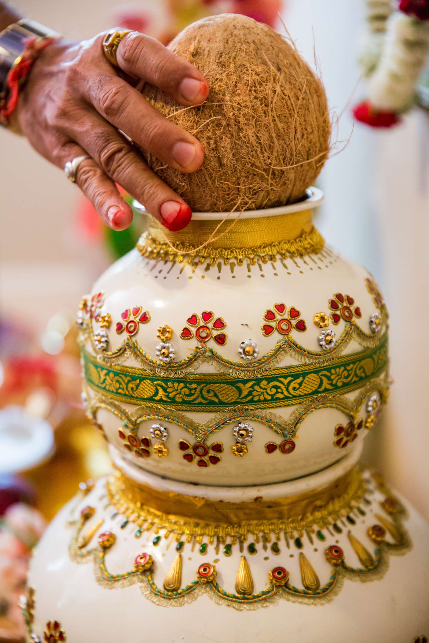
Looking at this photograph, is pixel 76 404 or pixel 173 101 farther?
pixel 76 404

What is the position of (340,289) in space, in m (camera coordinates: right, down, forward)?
(0.12, -0.03, 0.52)

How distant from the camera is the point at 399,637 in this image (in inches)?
19.9

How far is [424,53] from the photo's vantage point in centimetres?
64

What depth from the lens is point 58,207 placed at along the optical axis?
8.98ft

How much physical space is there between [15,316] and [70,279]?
1.46 feet

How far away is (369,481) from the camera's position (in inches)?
25.7

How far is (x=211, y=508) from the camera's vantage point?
53cm

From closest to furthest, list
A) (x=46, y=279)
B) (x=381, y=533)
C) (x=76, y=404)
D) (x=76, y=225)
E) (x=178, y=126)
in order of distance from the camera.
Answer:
1. (x=178, y=126)
2. (x=381, y=533)
3. (x=76, y=404)
4. (x=76, y=225)
5. (x=46, y=279)

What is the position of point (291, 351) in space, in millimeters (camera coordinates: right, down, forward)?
(65, 26, 477)

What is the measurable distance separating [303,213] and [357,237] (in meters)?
0.59

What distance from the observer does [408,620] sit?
0.51 m

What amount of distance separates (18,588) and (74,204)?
86.4 inches

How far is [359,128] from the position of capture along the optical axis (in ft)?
3.46

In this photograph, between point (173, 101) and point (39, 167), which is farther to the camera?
point (39, 167)

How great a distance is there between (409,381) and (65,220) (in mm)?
2256

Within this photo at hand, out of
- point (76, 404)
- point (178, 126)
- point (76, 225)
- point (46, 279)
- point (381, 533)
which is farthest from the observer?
point (46, 279)

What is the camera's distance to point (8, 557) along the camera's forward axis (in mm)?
808

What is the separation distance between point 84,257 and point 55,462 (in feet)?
3.01

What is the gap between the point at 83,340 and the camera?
568 millimetres

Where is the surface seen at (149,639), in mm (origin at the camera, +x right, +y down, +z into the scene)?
(-57, 277, 486)

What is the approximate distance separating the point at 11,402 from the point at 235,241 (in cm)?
101

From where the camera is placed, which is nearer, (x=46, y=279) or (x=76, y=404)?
(x=76, y=404)
